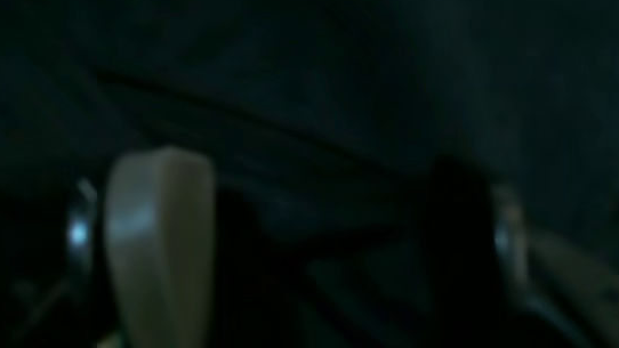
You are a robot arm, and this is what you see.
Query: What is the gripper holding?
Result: It doesn't appear to be holding anything that can be made out in this dark, blurry view.
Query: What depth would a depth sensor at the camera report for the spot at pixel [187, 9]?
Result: 0.11 metres.
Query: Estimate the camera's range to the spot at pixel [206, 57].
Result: 0.11 metres.
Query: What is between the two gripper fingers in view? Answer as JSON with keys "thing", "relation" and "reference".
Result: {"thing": "dark, creased surface", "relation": "between", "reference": "gripper fingers"}
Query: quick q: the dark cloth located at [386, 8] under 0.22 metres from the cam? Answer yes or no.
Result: Yes.
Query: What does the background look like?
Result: Very dark, creased, cloth-like surface
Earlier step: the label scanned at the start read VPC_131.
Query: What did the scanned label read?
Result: The scanned label read VPC_131.
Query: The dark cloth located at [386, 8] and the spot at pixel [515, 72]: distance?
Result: 0.03 metres.
